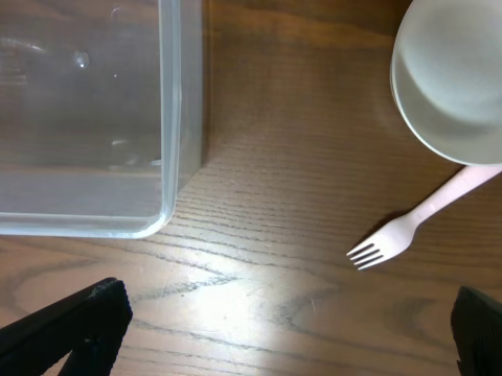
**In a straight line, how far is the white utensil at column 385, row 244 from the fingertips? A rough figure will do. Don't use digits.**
Eighteen centimetres.

